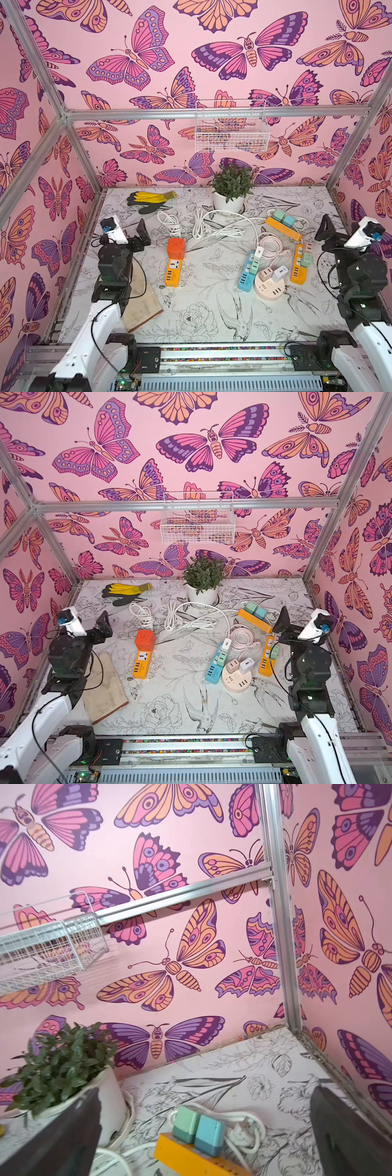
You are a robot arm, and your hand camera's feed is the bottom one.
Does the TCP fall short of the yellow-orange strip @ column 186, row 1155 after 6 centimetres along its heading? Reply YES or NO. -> YES.
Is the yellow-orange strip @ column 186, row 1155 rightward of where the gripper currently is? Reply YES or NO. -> NO.
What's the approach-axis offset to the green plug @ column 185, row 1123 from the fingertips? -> 17.7 centimetres.
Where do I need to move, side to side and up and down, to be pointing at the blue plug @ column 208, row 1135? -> 0.3 centimetres to the right; 29.2 centimetres down.
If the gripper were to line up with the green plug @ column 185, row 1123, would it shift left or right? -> Left.
